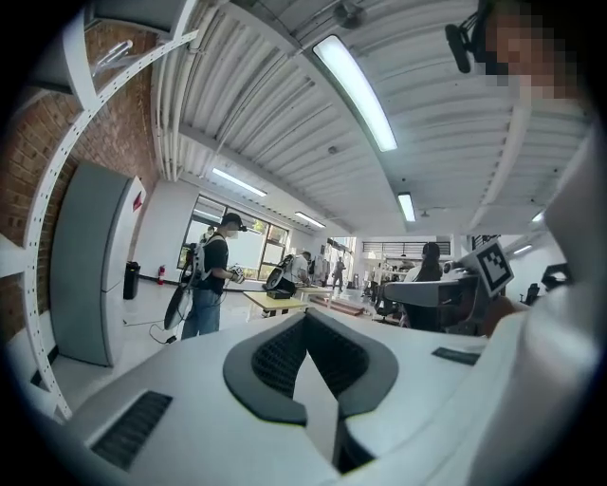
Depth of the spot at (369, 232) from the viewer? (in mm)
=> 4476 millimeters.
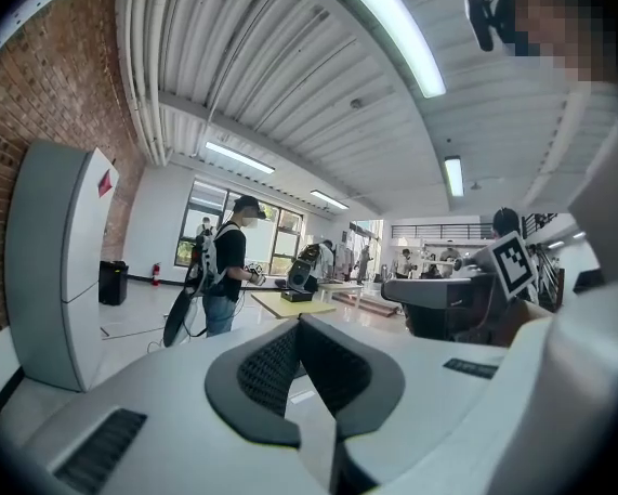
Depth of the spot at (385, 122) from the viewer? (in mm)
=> 1558 millimeters.
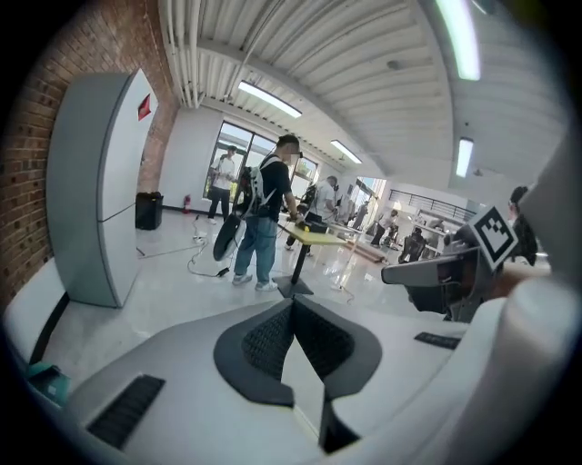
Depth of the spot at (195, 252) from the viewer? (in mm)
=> 1577 millimeters.
